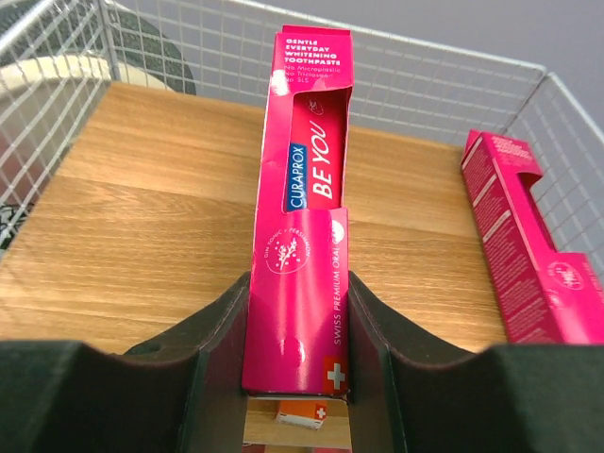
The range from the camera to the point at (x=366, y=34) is 23.2 cm.
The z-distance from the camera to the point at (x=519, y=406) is 3.2 cm.
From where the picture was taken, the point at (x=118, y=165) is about 20.9 cm away.
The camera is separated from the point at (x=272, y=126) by 14.6 cm.
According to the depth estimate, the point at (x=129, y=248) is 17.9 cm from the camera.
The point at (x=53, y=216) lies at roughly 18.0 cm from the camera.
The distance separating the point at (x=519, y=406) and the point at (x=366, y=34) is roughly 24.5 cm.
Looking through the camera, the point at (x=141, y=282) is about 17.0 cm away.
